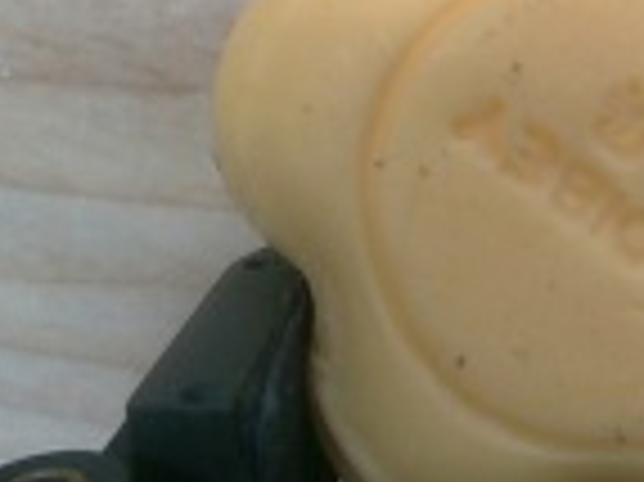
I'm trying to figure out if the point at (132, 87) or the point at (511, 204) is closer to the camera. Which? The point at (511, 204)
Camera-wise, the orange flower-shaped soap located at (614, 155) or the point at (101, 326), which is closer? The orange flower-shaped soap located at (614, 155)
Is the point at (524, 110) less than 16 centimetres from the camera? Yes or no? Yes
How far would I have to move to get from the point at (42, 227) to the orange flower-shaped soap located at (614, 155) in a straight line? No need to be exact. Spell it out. Seven centimetres
